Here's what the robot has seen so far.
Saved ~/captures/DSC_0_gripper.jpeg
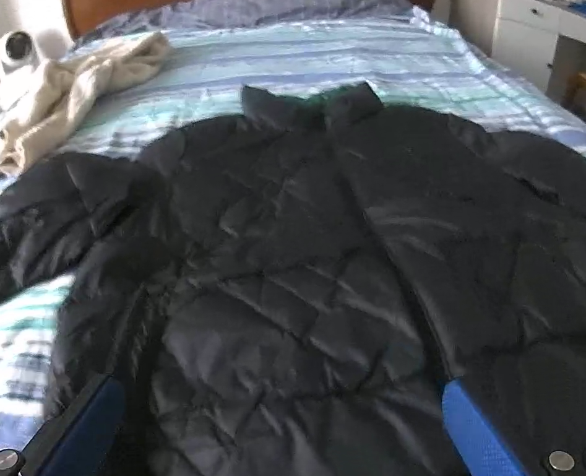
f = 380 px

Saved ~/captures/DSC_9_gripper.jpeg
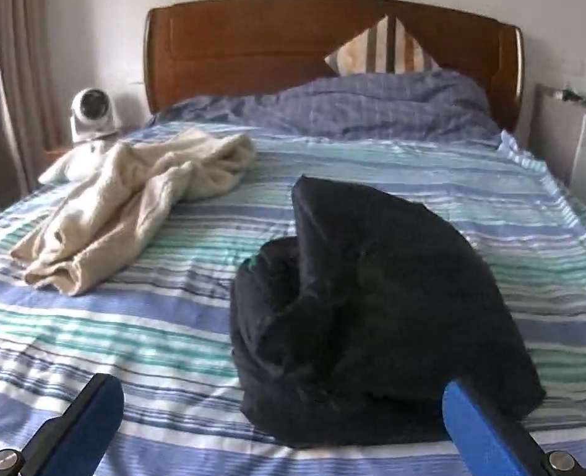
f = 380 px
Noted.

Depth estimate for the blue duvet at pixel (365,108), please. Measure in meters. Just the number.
1.419
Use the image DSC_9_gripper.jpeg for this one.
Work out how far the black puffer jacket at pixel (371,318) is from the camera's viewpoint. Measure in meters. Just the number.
0.280
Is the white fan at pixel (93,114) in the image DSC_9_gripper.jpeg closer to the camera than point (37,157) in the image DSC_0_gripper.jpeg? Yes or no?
No.
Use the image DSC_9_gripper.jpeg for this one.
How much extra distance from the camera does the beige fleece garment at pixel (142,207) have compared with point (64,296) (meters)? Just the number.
0.182
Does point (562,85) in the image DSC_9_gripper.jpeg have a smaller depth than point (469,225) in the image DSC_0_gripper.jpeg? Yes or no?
No.
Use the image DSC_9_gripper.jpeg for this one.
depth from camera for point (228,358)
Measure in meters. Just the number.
0.395
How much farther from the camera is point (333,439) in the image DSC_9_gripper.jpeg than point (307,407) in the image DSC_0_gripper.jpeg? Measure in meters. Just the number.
0.092
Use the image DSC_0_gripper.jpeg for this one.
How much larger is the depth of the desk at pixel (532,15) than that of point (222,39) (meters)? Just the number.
0.242
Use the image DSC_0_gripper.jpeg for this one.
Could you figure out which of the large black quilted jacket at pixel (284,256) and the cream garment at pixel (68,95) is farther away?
cream garment
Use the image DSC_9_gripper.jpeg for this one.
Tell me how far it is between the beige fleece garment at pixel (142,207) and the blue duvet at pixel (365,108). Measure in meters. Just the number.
1.050
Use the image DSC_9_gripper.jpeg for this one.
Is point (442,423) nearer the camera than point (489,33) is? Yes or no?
Yes.
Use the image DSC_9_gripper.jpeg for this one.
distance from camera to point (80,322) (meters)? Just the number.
0.420
